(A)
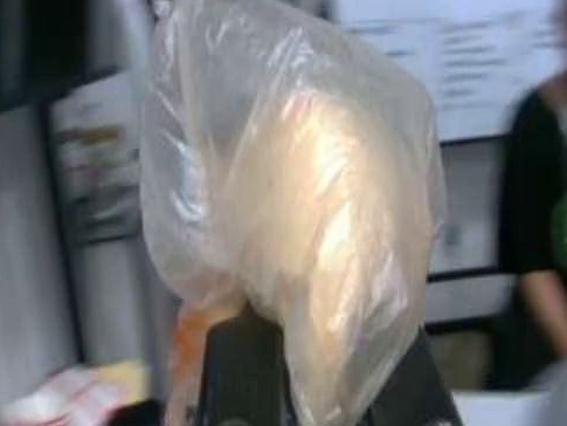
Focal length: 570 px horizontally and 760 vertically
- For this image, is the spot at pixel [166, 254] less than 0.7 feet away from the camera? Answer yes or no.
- yes
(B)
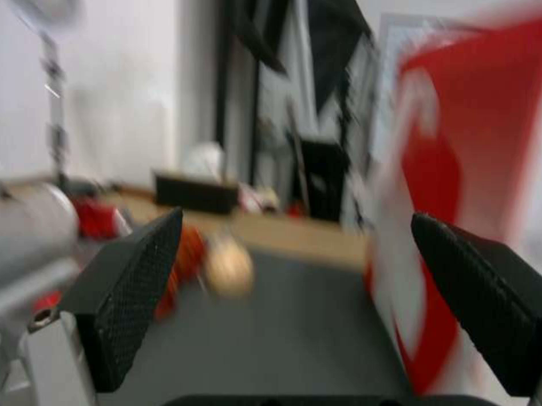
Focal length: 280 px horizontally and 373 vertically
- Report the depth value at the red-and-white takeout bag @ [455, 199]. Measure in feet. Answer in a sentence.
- Looking through the camera, the red-and-white takeout bag @ [455, 199] is about 0.8 feet away.
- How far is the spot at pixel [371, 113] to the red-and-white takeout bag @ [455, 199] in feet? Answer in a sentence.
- The 3D distance between the spot at pixel [371, 113] and the red-and-white takeout bag @ [455, 199] comes to 7.8 feet.
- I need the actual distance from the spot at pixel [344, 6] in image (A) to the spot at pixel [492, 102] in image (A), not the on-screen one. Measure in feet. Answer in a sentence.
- Measured point to point, the spot at pixel [344, 6] in image (A) and the spot at pixel [492, 102] in image (A) are 2.3 feet apart.
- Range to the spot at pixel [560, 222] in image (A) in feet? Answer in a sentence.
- In camera coordinates, the spot at pixel [560, 222] in image (A) has a depth of 5.5 feet.
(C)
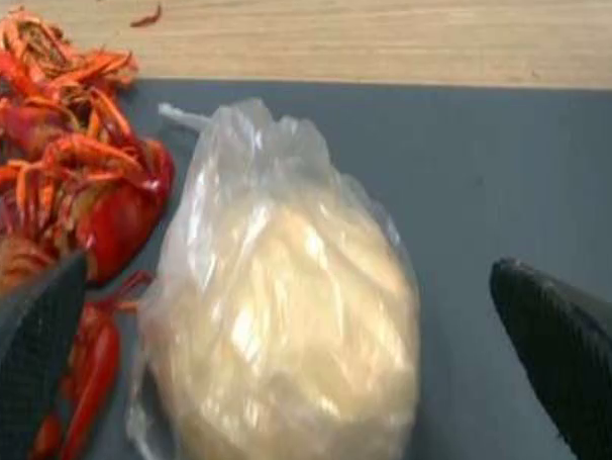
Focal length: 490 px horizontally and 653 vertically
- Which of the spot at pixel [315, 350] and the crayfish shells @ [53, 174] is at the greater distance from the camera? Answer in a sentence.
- Of the spot at pixel [315, 350] and the crayfish shells @ [53, 174], the one with the larger depth is the crayfish shells @ [53, 174].
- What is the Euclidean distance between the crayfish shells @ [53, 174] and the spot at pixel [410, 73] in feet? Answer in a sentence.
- The segment joining the crayfish shells @ [53, 174] and the spot at pixel [410, 73] has a length of 0.6 feet.
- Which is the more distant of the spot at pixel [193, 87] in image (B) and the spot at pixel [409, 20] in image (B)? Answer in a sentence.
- Of the pair the spot at pixel [193, 87] in image (B) and the spot at pixel [409, 20] in image (B), the one farther out is the spot at pixel [409, 20] in image (B).
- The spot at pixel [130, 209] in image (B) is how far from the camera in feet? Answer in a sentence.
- Along the camera's viewing axis, the spot at pixel [130, 209] in image (B) is 2.5 feet out.
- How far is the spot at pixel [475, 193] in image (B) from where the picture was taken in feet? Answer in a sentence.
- Relative to the camera, the spot at pixel [475, 193] in image (B) sits at a depth of 0.7 feet.
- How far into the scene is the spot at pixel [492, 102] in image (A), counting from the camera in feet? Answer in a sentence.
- The range from the camera to the spot at pixel [492, 102] in image (A) is 8.0 feet.
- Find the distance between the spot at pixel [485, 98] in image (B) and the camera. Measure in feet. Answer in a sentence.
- The estimated depth of the spot at pixel [485, 98] in image (B) from the camera is 0.7 feet.
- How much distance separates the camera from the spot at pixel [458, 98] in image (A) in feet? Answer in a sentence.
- Looking through the camera, the spot at pixel [458, 98] in image (A) is about 7.9 feet away.
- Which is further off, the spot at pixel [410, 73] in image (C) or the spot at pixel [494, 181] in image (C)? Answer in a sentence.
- In terms of distance to the camera, between the spot at pixel [410, 73] in image (C) and the spot at pixel [494, 181] in image (C) the larger belongs to the spot at pixel [410, 73] in image (C).
